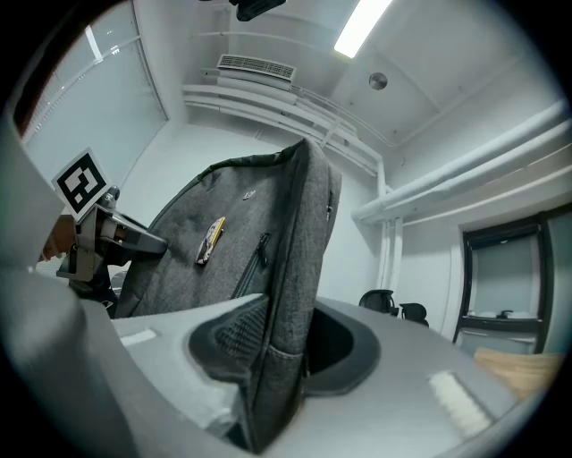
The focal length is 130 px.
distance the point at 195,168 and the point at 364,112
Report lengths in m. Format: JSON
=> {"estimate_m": 2.37}
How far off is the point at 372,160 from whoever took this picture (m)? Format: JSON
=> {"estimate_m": 1.63}
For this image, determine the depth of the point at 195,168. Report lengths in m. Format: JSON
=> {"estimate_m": 1.36}
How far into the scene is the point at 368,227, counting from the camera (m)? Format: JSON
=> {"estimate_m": 1.82}
